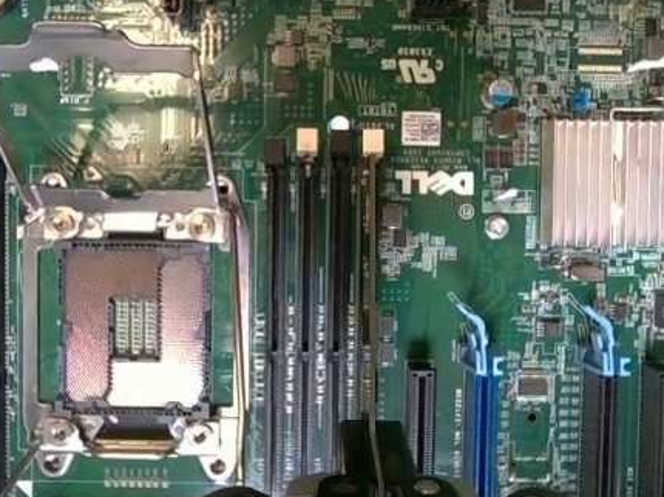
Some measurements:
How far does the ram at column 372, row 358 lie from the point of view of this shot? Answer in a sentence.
By my estimate, the ram at column 372, row 358 is 0.205 meters from the camera.

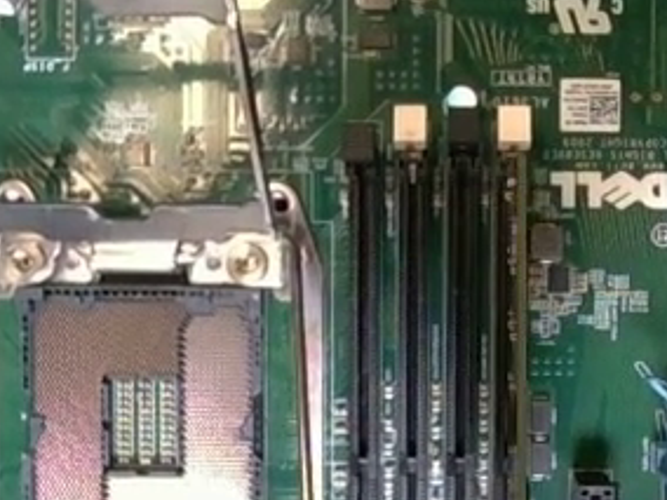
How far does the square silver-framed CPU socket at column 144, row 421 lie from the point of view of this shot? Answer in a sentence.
By my estimate, the square silver-framed CPU socket at column 144, row 421 is 0.206 meters from the camera.

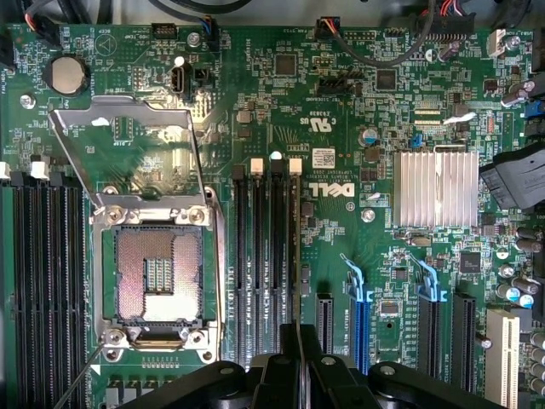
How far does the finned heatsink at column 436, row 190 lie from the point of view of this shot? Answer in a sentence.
By my estimate, the finned heatsink at column 436, row 190 is 0.186 meters from the camera.

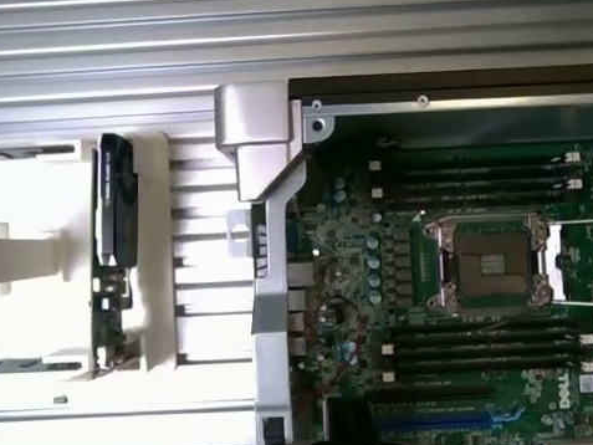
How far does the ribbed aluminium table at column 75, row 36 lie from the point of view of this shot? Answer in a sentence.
By my estimate, the ribbed aluminium table at column 75, row 36 is 0.412 meters from the camera.

